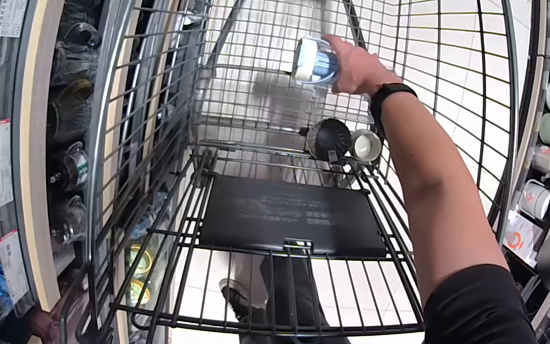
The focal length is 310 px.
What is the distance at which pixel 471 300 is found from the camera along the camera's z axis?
19.1 cm

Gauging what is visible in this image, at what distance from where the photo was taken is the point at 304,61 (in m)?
0.526

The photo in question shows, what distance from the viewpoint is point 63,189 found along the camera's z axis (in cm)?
44.8

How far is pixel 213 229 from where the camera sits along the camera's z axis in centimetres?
40.0

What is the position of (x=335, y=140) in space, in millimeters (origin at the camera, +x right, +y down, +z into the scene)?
(127, -67, 640)

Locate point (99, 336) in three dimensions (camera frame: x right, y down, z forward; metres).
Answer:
(-0.171, 0.158, 0.233)

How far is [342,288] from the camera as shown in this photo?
1.485 meters

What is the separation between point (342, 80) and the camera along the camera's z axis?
49.8cm

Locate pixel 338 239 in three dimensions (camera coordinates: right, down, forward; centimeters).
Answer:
(8.8, 9.4, 41.6)

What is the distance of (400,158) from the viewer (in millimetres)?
345

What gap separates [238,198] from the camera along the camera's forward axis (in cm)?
46.8

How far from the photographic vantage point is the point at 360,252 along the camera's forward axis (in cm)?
40.1
